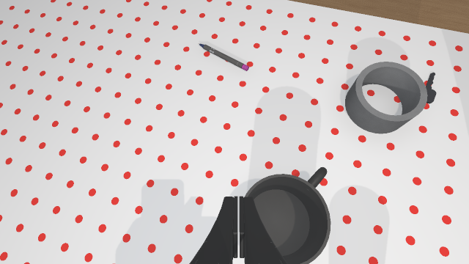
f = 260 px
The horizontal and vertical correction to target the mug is 7.6 centimetres right and 12.7 centimetres down.
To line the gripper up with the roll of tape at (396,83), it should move 23.8 centimetres right and 4.6 centimetres up.
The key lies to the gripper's right.
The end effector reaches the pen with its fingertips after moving 2.3 centimetres left, 8.6 centimetres up and 35.1 centimetres forward.
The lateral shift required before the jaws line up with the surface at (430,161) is 27.2 centimetres right.
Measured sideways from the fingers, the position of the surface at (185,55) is 9.6 centimetres left.
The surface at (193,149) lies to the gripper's left.
